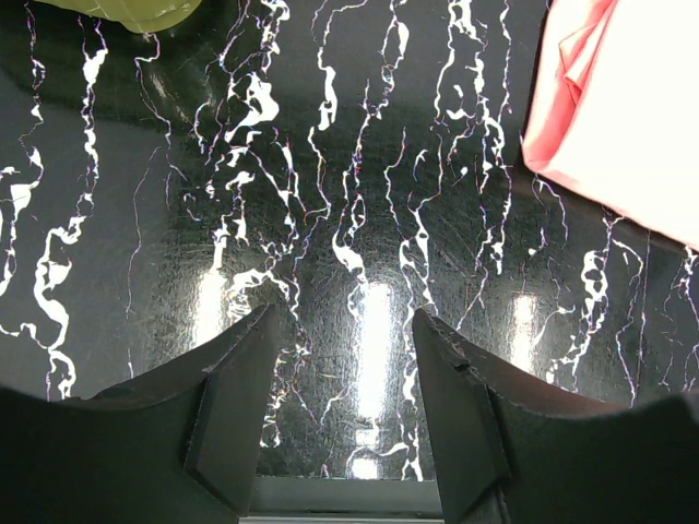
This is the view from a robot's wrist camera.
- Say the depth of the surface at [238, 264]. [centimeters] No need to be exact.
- It's roughly 33 centimeters from the lens.
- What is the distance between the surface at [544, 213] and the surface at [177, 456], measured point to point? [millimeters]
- roughly 363 millimeters
